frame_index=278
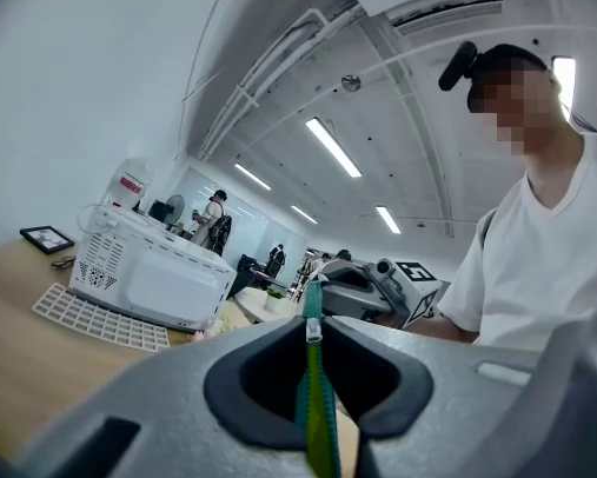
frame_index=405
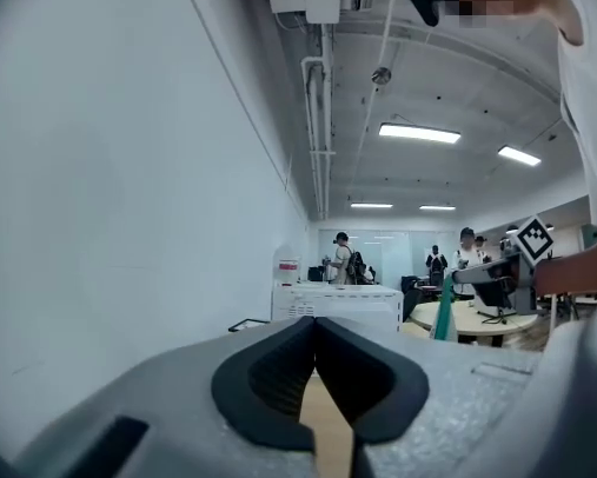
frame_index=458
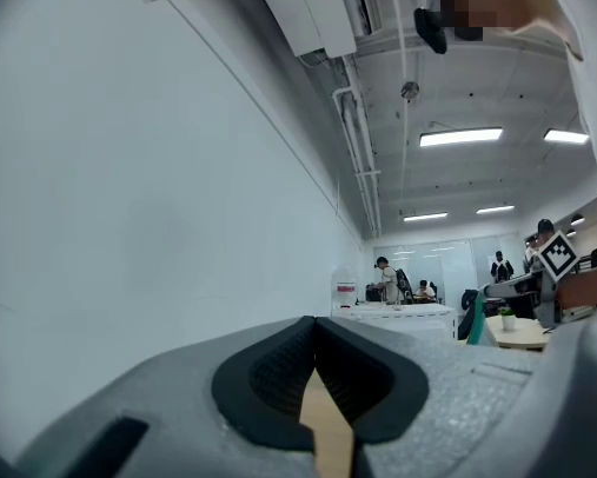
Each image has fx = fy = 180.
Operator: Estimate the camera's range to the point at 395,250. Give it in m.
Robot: about 4.81 m
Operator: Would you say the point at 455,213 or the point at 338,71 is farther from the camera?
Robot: the point at 455,213
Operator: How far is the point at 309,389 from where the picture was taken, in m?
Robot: about 0.52 m
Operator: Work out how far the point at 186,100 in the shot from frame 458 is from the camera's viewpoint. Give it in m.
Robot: about 0.51 m
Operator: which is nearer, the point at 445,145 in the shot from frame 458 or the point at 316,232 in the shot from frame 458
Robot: the point at 316,232 in the shot from frame 458
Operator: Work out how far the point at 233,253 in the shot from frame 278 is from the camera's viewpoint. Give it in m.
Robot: about 5.37 m
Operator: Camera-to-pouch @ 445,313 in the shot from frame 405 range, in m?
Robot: about 0.26 m
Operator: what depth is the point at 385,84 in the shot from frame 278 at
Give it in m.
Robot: about 1.64 m
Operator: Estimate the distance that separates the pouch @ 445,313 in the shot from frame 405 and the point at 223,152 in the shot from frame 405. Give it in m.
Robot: about 1.13 m
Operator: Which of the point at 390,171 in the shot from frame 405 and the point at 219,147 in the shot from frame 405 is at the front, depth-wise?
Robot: the point at 219,147 in the shot from frame 405
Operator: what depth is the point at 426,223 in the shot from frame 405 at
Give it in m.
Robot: about 4.70 m
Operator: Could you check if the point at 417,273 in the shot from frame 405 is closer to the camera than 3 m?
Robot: no
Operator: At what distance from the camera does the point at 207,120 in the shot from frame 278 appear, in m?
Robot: about 3.23 m
